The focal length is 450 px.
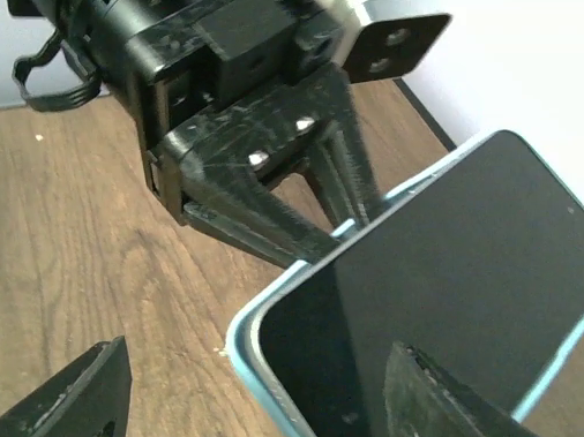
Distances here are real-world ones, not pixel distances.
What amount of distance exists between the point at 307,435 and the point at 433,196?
9.1 cm

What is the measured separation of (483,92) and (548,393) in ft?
1.196

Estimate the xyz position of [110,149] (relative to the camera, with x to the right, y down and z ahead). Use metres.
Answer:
(-0.208, -0.079, 0.499)

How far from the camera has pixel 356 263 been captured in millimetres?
144

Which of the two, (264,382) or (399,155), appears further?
(399,155)

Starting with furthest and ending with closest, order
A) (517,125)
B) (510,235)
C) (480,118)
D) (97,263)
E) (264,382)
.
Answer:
(480,118) → (517,125) → (97,263) → (510,235) → (264,382)

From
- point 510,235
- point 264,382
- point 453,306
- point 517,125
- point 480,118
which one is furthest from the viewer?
point 480,118

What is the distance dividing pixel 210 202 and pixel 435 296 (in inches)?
3.12

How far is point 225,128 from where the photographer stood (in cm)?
13.9

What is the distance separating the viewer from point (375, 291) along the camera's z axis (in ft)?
0.469

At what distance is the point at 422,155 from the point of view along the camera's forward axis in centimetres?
60.5

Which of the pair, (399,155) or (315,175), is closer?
(315,175)

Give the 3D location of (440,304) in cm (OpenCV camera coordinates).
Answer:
(4.8, 2.8, 14.9)

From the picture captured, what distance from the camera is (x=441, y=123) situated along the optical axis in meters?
0.675

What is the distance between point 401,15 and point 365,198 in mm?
73

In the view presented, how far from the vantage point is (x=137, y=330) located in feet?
1.281

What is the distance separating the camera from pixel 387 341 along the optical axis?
13.9 centimetres

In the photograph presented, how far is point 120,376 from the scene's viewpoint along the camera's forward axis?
0.277 ft

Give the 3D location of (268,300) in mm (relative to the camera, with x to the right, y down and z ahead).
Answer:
(-7, 25, 136)

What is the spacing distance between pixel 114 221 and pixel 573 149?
49.9 centimetres

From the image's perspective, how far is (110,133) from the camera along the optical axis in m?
0.513

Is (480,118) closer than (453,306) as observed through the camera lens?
No
